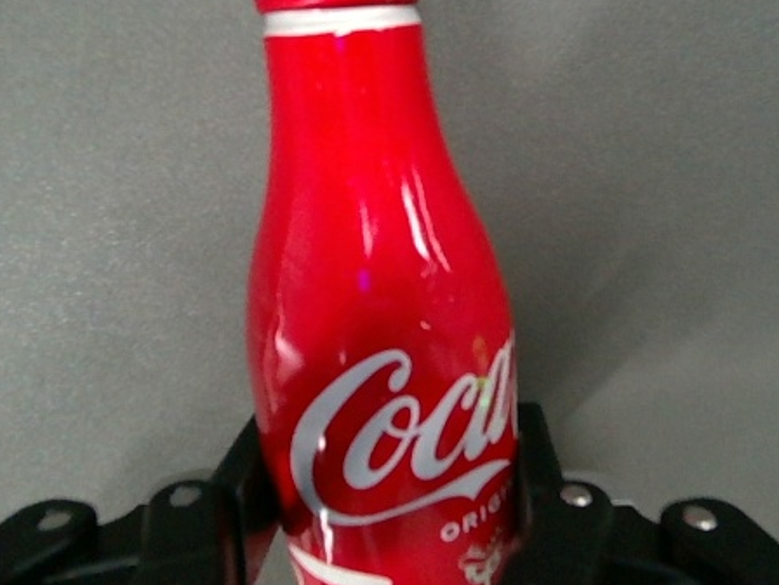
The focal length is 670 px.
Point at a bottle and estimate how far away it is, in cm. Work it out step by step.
Pixel: (381, 338)
Opposite edges: (254, 252), (491, 252)
Size in the image = 491 - 254 = 237 px
True size ≈ 4.0 cm
Depth = focal length · true size / size in the image = 670 · 4.0 / 237 = 11.3 cm
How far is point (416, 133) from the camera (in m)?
0.11
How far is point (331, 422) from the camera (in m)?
0.11
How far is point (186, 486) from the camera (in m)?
0.11
